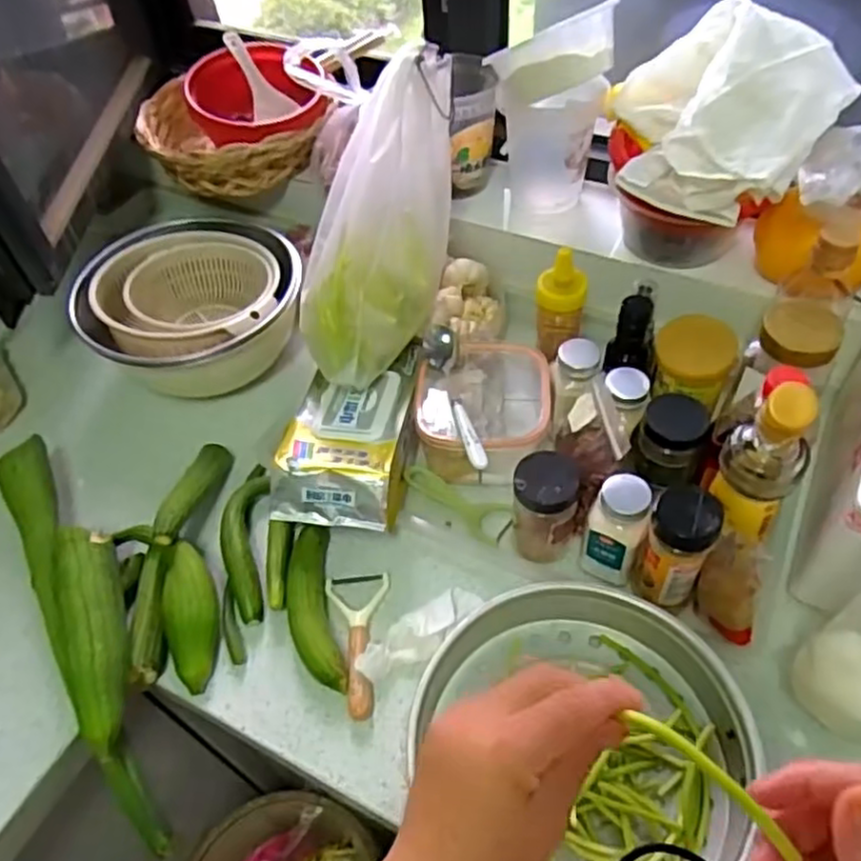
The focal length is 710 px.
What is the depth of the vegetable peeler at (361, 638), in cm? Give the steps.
Edge pixels: (332, 582), (349, 714)
Actual span ≈ 12.3 cm
Span in pixels = √((349 - 332)² + (714 - 582)²) = 133 px
Distance = focal length × actual span / span in pixels = 710 × 12.3 / 133 = 65.7 cm
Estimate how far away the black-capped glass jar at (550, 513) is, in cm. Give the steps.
Edge pixels: (546, 450), (546, 563)
Actual span ≈ 10.7 cm
Span in pixels = 563 - 450 = 113 px
Distance = focal length × actual span / span in pixels = 710 × 10.7 / 113 = 67.2 cm
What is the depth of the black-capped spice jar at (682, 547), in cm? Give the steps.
Edge pixels: (701, 488), (646, 600)
Actual span ≈ 10.8 cm
Span in pixels = √((701 - 646)² + (600 - 488)²) = 125 px
Distance = focal length × actual span / span in pixels = 710 × 10.8 / 125 = 61.3 cm
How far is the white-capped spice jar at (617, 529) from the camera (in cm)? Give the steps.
Edge pixels: (636, 475), (595, 578)
Actual span ≈ 10.1 cm
Span in pixels = √((636 - 595)² + (578 - 475)²) = 111 px
Distance = focal length × actual span / span in pixels = 710 × 10.1 / 111 = 64.6 cm
